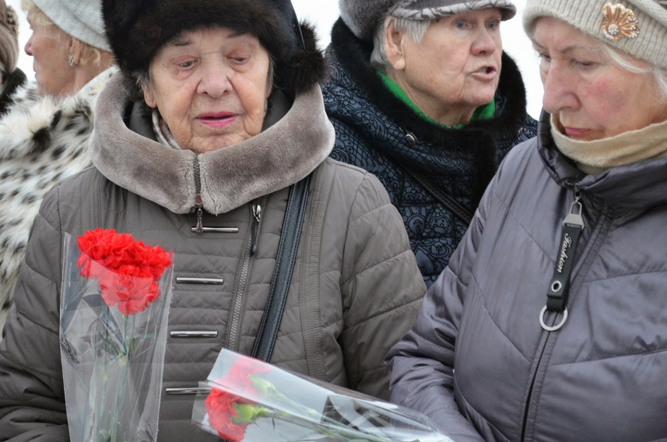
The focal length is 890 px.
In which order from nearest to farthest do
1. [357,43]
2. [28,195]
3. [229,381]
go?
1. [229,381]
2. [28,195]
3. [357,43]

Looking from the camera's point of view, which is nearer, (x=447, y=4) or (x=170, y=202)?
(x=170, y=202)

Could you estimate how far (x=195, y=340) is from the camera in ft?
6.72

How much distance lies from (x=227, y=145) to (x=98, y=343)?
67cm

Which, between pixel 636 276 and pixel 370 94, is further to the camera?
pixel 370 94

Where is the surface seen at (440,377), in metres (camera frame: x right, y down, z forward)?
(0.24, 0.35, 1.97)

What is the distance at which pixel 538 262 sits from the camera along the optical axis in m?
1.83

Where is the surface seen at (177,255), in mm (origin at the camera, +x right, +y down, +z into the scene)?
(-370, 82, 2116)

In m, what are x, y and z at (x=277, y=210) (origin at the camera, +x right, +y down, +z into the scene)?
(-0.14, -0.03, 2.15)

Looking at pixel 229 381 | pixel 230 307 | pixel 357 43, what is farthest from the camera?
pixel 357 43

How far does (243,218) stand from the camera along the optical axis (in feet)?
7.02

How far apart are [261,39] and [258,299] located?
0.66 metres

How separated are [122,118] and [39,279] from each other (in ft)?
1.53

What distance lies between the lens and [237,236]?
83.4 inches

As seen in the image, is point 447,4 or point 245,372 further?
point 447,4

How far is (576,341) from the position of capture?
1683 millimetres

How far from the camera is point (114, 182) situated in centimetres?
216

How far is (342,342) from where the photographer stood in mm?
2135

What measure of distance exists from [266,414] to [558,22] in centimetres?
96

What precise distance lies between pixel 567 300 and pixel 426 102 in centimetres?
146

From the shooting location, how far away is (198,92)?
2.21 m

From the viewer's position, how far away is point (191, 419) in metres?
1.99

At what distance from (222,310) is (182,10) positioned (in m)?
0.73
